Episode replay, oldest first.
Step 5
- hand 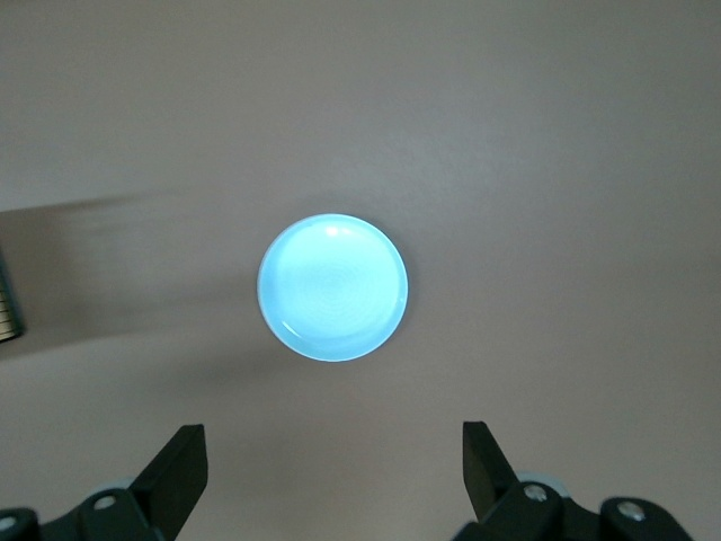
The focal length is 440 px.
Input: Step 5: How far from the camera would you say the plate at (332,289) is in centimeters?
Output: 55.7 cm
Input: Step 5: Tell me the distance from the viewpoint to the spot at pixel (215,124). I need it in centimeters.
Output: 53.1 cm
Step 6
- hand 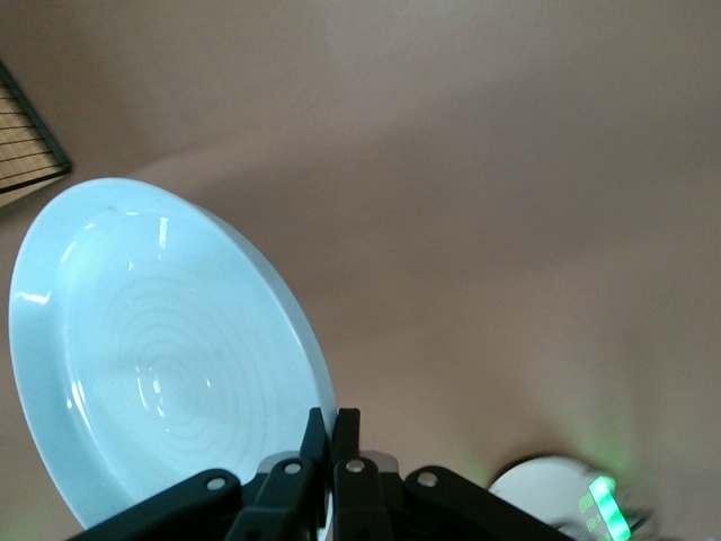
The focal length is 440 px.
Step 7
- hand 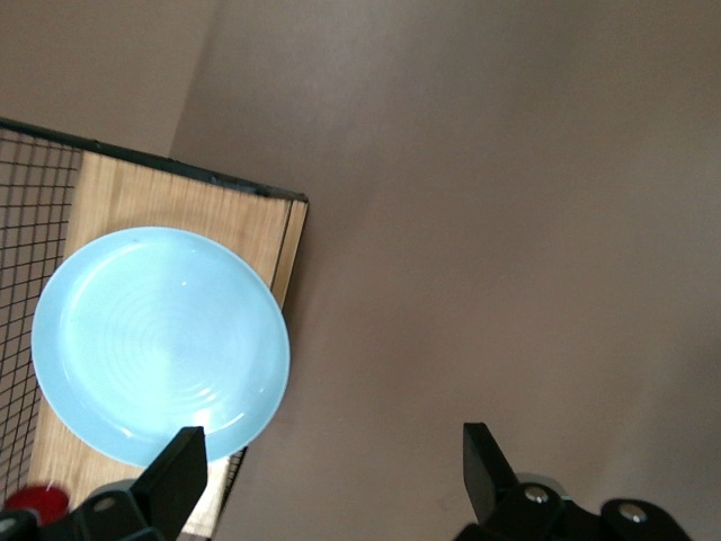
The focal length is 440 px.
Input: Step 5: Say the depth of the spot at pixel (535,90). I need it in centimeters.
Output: 53.5 cm
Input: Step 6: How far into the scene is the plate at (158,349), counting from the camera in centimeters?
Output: 19.4 cm
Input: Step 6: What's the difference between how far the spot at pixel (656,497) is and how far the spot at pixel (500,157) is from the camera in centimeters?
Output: 19.8 cm
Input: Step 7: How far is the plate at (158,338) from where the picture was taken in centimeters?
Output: 31.4 cm
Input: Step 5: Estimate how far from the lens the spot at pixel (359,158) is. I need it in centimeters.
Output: 54.1 cm
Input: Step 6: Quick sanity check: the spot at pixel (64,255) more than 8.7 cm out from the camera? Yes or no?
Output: yes
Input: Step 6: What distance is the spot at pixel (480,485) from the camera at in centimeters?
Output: 61.1 cm
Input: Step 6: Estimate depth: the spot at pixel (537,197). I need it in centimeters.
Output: 43.9 cm
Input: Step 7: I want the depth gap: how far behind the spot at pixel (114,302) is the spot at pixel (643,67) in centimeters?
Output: 15.4 cm
